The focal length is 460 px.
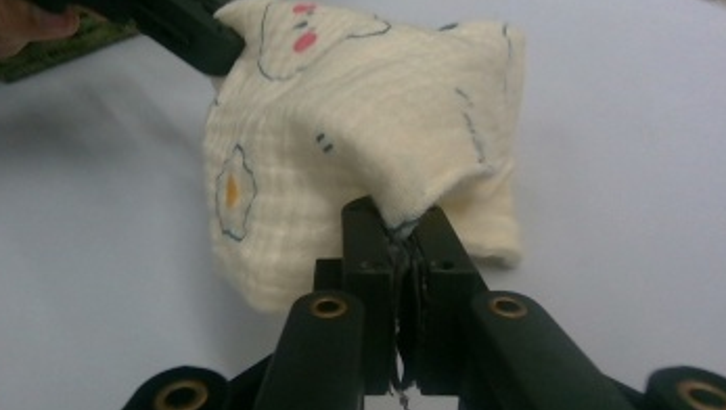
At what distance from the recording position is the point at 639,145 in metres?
0.25

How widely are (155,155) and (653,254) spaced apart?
260 mm

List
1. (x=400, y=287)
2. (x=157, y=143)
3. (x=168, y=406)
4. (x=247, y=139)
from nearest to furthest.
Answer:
(x=168, y=406), (x=400, y=287), (x=247, y=139), (x=157, y=143)

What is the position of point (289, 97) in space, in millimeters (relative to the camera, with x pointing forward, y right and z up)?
(139, -23, 33)

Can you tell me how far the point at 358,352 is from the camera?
62mm

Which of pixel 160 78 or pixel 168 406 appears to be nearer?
pixel 168 406

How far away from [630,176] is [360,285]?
21.5 centimetres

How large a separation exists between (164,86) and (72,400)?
191 mm

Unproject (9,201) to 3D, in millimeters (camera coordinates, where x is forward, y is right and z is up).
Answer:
(236, -190, 2)

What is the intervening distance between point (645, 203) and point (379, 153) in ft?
0.60

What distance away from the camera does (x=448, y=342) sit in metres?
0.08

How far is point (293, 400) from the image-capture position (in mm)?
53

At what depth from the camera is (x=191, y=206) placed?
0.23 metres

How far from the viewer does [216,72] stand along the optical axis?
188 millimetres

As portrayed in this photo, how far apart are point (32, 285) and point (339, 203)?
0.17 m

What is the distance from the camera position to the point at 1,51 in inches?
7.84

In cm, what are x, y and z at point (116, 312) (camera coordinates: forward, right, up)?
(20.1, -11.2, -4.9)

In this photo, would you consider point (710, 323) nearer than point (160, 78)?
Yes

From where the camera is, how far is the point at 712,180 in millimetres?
237

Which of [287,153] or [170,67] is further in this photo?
[170,67]

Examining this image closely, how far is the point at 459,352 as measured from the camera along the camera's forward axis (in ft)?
0.26

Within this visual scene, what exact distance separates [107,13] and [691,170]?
0.28 m

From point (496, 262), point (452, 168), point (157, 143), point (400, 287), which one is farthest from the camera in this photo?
point (157, 143)
